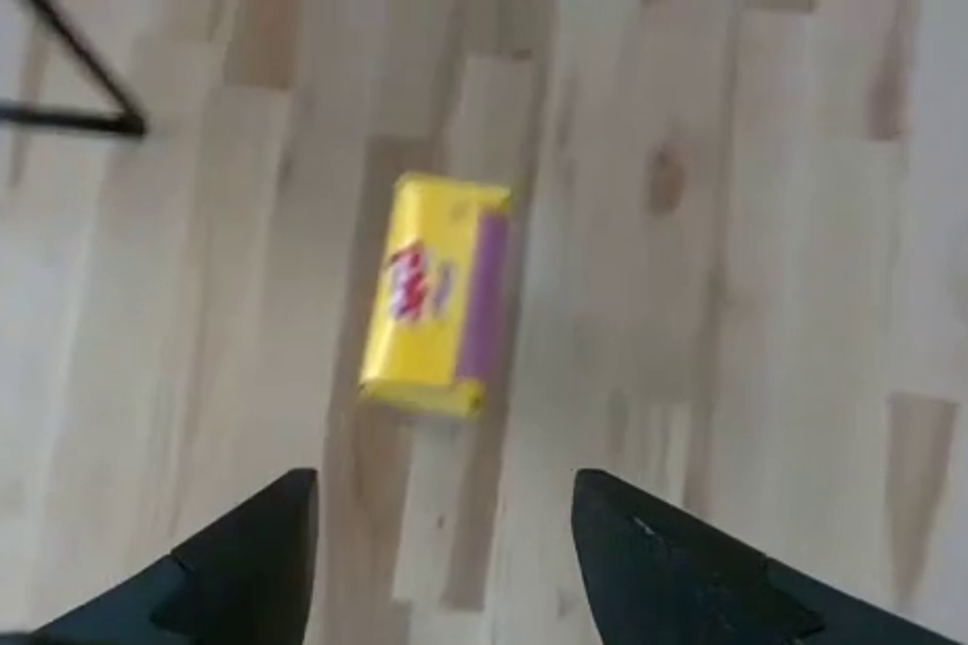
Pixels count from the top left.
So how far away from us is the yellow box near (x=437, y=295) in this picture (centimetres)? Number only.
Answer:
21.1
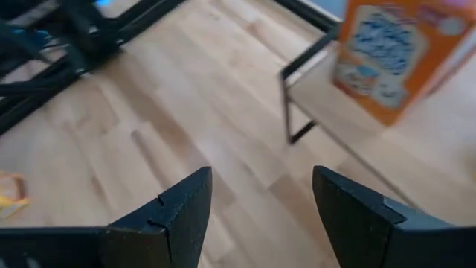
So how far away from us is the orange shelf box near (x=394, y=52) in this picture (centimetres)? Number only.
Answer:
15.8
